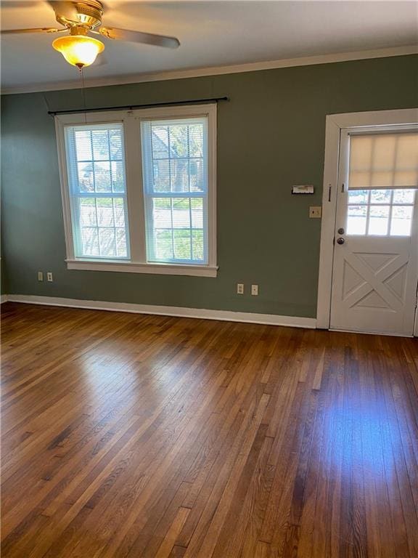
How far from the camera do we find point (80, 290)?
15.6 ft

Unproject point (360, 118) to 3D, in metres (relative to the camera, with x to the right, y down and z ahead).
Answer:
(1.41, -1.50, 3.43)

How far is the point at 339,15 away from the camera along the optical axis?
2.60m

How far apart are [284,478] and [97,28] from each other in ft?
10.3

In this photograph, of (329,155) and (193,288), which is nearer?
(329,155)

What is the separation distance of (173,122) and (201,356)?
2.52 meters

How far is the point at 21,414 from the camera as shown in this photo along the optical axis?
7.90ft

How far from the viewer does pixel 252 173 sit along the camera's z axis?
12.6ft

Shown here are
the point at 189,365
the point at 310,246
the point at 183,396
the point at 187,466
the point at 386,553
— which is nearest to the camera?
the point at 386,553

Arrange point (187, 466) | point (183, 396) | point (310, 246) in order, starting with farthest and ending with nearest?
point (310, 246) > point (183, 396) > point (187, 466)

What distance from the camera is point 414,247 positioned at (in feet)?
11.6

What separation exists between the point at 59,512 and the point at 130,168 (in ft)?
11.3

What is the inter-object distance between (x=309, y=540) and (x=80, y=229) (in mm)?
4115

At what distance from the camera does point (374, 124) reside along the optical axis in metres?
3.40

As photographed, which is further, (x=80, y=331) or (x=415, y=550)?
(x=80, y=331)

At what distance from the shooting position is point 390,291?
12.0 ft

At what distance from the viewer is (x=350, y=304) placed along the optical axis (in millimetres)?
3801

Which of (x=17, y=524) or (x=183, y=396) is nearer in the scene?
(x=17, y=524)

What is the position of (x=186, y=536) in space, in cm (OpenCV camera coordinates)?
(-10, 107, 153)

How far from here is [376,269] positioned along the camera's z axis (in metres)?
3.68

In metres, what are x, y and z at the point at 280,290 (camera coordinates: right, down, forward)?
(0.77, 0.13, 3.98)

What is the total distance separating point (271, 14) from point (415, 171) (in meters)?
1.89

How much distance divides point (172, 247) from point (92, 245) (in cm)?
110
